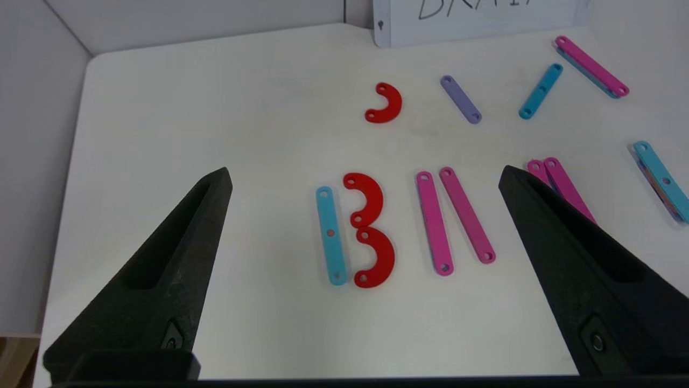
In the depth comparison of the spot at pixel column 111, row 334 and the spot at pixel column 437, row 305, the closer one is the spot at pixel column 111, row 334.
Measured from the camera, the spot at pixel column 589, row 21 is 56.2 cm away.
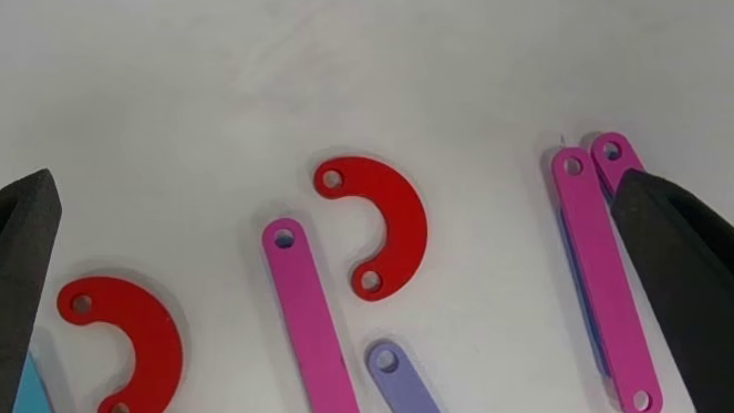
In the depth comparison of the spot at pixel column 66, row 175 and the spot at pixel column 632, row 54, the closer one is the spot at pixel column 66, row 175.
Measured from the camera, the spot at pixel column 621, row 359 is 34.0 cm away.
